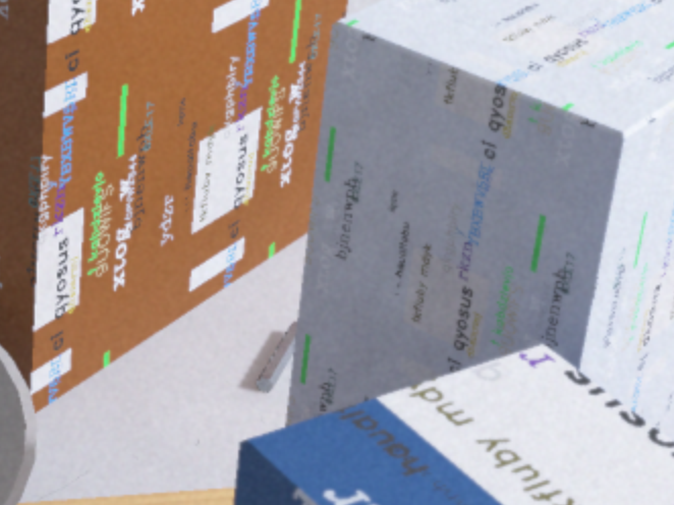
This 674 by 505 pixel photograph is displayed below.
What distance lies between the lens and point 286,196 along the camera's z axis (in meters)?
0.721

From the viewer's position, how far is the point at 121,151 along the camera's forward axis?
2.039 feet

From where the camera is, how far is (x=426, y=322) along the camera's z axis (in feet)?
1.450

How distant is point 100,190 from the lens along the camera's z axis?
61.9 centimetres

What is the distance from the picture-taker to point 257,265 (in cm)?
72.1

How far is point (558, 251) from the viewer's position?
416 millimetres

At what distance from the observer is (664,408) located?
47.4 centimetres

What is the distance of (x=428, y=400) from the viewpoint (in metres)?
0.377

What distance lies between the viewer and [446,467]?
36.0cm
